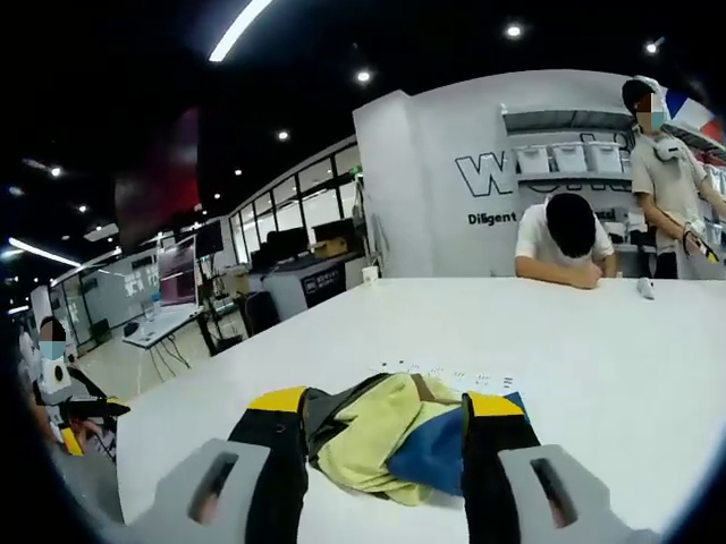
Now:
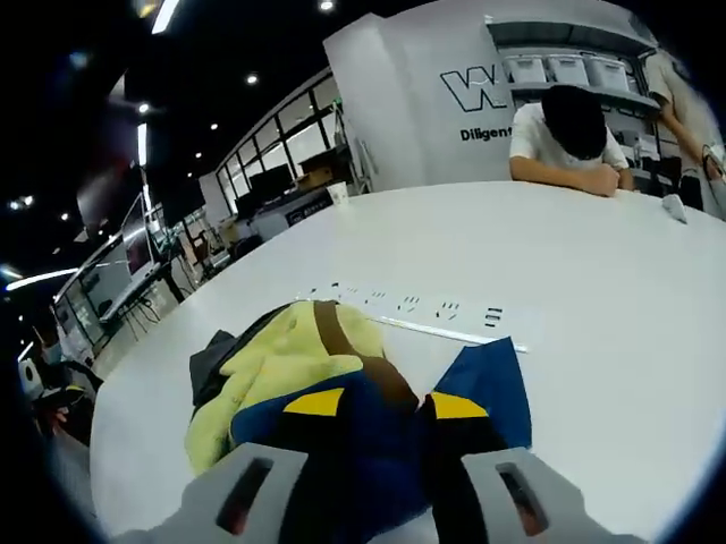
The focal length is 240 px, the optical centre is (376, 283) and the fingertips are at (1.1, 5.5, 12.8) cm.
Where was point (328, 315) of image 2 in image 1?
[420, 383]
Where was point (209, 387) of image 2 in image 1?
[325, 427]
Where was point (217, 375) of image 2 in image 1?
[331, 419]
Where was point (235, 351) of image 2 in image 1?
[347, 403]
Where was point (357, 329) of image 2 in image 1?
[440, 390]
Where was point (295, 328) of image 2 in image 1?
[403, 389]
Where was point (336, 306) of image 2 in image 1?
[422, 377]
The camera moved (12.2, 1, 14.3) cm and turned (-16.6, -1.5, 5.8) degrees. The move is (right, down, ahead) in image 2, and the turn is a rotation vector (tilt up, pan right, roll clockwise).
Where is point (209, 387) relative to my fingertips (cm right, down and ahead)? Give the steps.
Match in image 1: (325, 427)
Lens distortion: too large to triangulate
Estimated depth ≈ 18.4 cm
Right of the camera ≈ -17.1 cm
Down from the camera ≈ 10.6 cm
From the fingertips = (right, down, depth) − fingertips = (-17.1, 10.6, 18.4) − (1.1, 5.5, 12.8) = (-18.2, 5.1, 5.6) cm
Between the fingers? no
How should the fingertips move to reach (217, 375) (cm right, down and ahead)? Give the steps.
Match in image 1: (331, 419)
Lens distortion: too large to triangulate
Estimated depth ≈ 19.0 cm
Right of the camera ≈ -16.1 cm
Down from the camera ≈ 9.4 cm
From the fingertips = (right, down, depth) − fingertips = (-16.1, 9.4, 19.0) − (1.1, 5.5, 12.8) = (-17.2, 3.9, 6.2) cm
Between the fingers? no
